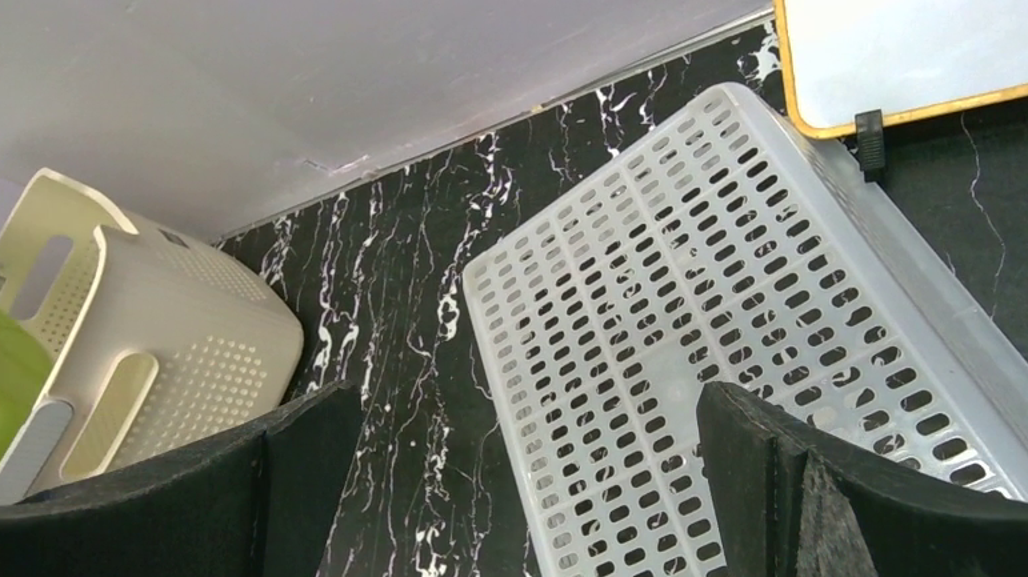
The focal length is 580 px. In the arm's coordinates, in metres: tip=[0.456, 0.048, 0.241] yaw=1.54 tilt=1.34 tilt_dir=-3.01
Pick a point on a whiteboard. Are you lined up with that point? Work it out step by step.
Whiteboard: pixel (918, 59)
Spot straight below the gripper: (695, 462)
Gap right in the picture ≈ 0.127 m
Gap up in the picture ≈ 0.201 m
Picture right, in the arm's axes = (cos(yaw), sin(yaw)) = (cos(1.54), sin(1.54)) = (0.031, 1.000)
Picture up, in the arm's axes = (-sin(yaw), cos(yaw)) = (-1.000, 0.031)
Move = gap right · picture right + gap up · picture up = 0.127 · (0.031, 1.000) + 0.201 · (-1.000, 0.031) = (-0.197, 0.133) m
Goal = tip + move = (0.456, 0.048) + (-0.197, 0.133) = (0.259, 0.181) m
Length of the move = √((-0.197)² + 0.133²) = 0.238 m
Lined up (within 0.02 m)? 0.238 ≥ 0.02, so no
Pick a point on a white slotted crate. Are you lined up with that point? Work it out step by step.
White slotted crate: pixel (722, 265)
Spot straight below the gripper: (695, 462)
Gap right in the picture ≈ 0.023 m
Gap up in the picture ≈ 0.086 m
Picture right, in the arm's axes = (cos(yaw), sin(yaw)) = (cos(1.54), sin(1.54)) = (0.031, 1.000)
Picture up, in the arm's axes = (-sin(yaw), cos(yaw)) = (-1.000, 0.031)
Move = gap right · picture right + gap up · picture up = 0.023 · (0.031, 1.000) + 0.086 · (-1.000, 0.031) = (-0.085, 0.026) m
Goal = tip + move = (0.456, 0.048) + (-0.085, 0.026) = (0.371, 0.074) m
Length of the move = √((-0.085)² + 0.026²) = 0.089 m
Lined up (within 0.02 m)? 0.089 ≥ 0.02, so no
